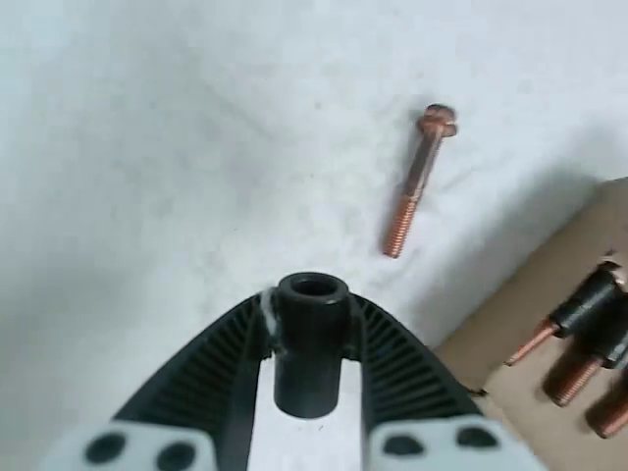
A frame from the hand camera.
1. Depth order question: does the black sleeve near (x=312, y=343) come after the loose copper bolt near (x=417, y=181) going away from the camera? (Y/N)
N
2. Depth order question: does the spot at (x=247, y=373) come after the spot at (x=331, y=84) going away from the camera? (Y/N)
N
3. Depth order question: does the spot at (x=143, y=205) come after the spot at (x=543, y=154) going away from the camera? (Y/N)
N
